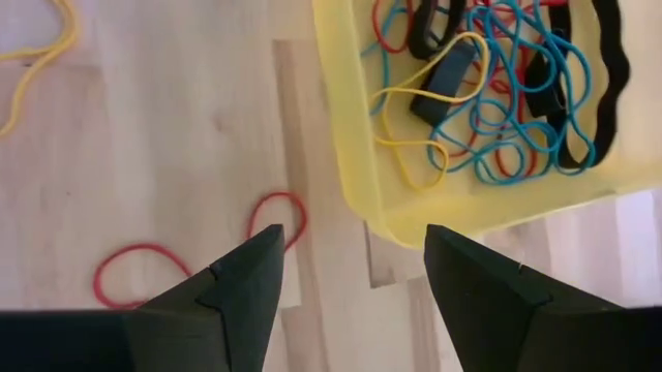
Along the approach axis only, how far from the fingertips to the translucent yellow plastic bin at pixel [474, 207] in cm?
=> around 11.4 centimeters
Relative to the hand, does the translucent yellow plastic bin at pixel [474, 207] fall on the left or right?
=> right
